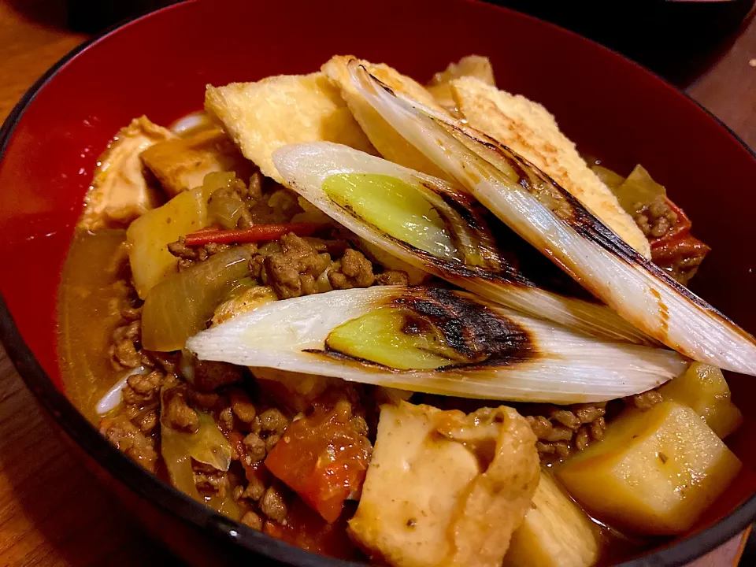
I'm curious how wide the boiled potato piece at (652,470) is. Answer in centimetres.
2.3 cm
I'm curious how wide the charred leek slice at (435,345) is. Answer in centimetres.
1.8 cm
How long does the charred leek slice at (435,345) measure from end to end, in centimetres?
8.8 cm
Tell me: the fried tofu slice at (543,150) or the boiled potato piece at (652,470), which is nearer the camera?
the boiled potato piece
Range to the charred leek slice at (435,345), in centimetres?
15.2 cm
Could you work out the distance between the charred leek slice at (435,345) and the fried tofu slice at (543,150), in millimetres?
70 mm
